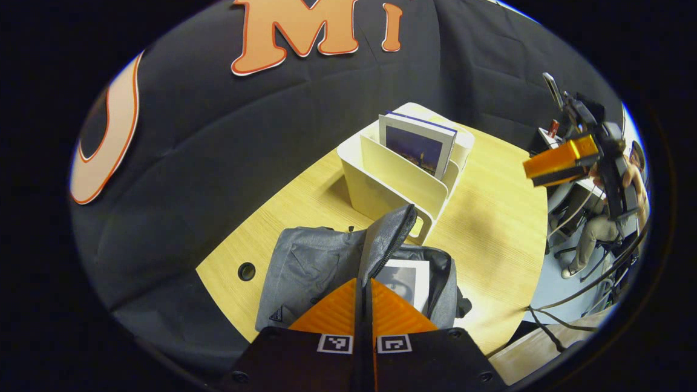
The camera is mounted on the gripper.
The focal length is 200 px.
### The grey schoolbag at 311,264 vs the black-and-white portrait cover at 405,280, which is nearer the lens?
The black-and-white portrait cover.

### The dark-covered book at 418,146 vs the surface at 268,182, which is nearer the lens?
The dark-covered book at 418,146.

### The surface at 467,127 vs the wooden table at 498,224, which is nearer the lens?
The wooden table at 498,224.

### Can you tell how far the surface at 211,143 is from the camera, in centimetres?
Around 29.8 centimetres.

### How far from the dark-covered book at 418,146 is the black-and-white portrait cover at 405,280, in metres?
Around 0.298 metres.

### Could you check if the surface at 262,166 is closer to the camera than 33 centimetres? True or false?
False.

